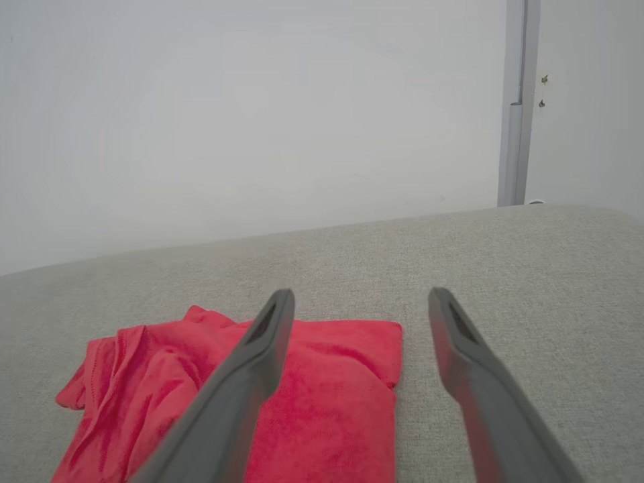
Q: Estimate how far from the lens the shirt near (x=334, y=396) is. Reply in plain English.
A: The depth of the shirt near (x=334, y=396) is 7.2in.
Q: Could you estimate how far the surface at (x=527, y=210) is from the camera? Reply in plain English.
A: The photo places the surface at (x=527, y=210) at a depth of 15.9in.
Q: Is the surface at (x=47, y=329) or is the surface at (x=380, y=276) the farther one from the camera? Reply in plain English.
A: In terms of distance to the camera, between the surface at (x=47, y=329) and the surface at (x=380, y=276) the larger belongs to the surface at (x=47, y=329).
